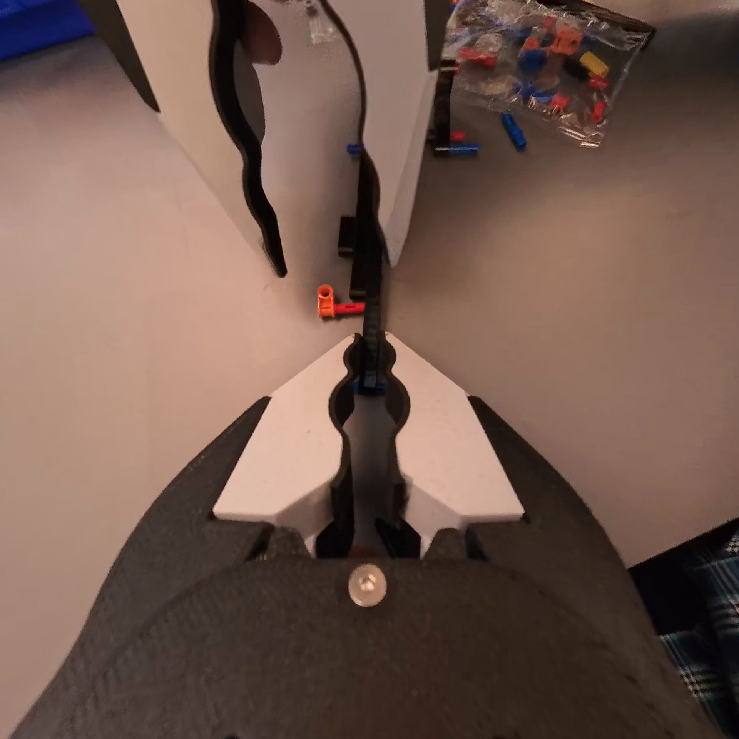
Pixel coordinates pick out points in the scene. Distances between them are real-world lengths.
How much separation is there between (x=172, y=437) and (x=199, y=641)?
0.126 m

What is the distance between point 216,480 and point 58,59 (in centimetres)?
32.8

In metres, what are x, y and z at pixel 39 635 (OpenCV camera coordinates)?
(-0.140, 0.113, 0.132)

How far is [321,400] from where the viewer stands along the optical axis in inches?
3.68

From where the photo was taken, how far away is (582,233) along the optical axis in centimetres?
16.0

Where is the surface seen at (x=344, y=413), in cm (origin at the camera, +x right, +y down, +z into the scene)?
(-0.9, 1.5, 10.5)

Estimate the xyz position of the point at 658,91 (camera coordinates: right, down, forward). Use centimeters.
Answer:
(16.5, -15.9, 17.7)

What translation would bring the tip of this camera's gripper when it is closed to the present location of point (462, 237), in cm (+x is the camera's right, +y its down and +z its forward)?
(4.9, -5.4, 1.2)

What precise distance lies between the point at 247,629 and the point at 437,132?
8.74 inches

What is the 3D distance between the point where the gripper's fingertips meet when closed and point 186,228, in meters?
0.124

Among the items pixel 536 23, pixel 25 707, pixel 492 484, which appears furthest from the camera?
pixel 536 23

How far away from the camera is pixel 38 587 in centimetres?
13.6

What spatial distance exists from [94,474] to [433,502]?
0.543 feet

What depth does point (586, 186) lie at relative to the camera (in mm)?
166

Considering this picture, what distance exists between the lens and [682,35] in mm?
186

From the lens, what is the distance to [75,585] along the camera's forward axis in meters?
0.135

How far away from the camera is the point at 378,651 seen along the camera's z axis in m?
0.043

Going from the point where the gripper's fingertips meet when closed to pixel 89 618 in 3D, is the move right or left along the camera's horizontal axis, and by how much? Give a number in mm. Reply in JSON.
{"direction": "left", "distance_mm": 44}

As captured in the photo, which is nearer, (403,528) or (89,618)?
(89,618)

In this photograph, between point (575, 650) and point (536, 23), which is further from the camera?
point (536, 23)

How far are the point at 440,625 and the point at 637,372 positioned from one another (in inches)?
6.02

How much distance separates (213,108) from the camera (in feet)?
0.303

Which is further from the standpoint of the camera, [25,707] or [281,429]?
[25,707]

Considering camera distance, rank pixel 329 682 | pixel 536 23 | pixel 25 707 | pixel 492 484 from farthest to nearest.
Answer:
pixel 536 23 > pixel 25 707 > pixel 492 484 > pixel 329 682

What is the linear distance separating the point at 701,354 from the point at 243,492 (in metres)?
0.197

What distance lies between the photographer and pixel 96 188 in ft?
0.607

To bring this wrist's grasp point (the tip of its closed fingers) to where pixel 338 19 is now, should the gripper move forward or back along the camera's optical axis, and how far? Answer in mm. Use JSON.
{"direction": "back", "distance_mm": 72}
